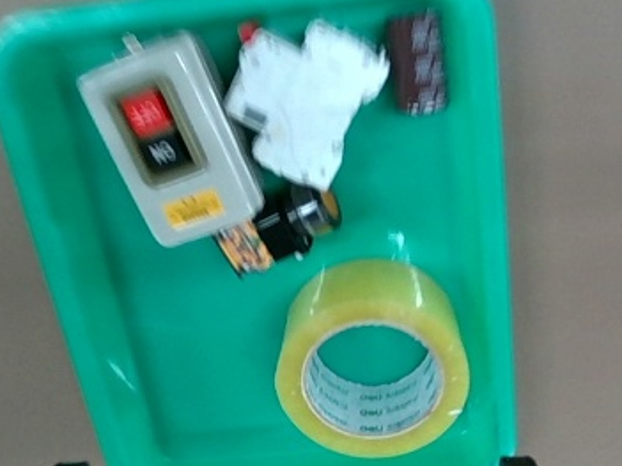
is the tape located at column 390, row 419 thinner than 5 inches across
Yes
Where along the depth axis is the green tray located at column 172, row 339, counting from the camera (inches)?
17.3
How far back from the lens is the tape located at column 390, row 419 (inches)?
16.5
